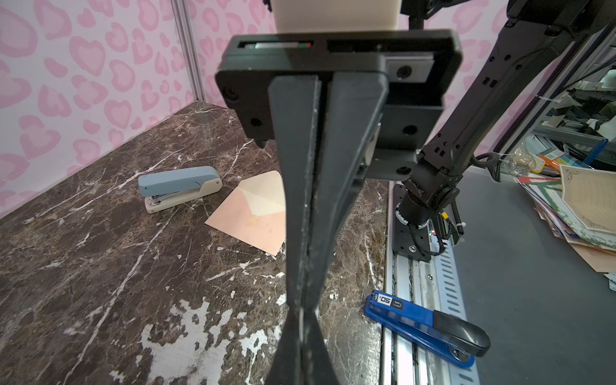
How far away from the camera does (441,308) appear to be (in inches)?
14.06

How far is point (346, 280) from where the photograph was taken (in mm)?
380

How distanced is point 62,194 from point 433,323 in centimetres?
71.8

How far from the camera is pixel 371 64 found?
0.075 metres

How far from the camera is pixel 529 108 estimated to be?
560 mm

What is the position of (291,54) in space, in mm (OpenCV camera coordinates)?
(-3, -51, 85)

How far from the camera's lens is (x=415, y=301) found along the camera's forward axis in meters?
0.362

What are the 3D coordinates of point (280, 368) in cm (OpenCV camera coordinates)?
(-0.5, 4.6, 6.1)

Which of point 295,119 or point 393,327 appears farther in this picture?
point 393,327

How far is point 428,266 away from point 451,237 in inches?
3.94

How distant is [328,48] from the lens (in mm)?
85

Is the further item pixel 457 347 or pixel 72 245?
pixel 72 245

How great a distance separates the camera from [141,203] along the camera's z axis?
0.454 metres

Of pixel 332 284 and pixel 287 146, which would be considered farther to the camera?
pixel 332 284

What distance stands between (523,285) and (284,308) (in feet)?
1.446

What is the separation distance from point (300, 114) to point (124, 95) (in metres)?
0.733

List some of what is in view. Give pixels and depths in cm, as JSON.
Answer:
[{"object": "envelope", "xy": [246, 217], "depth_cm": 45.2}]

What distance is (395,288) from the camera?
0.378 metres
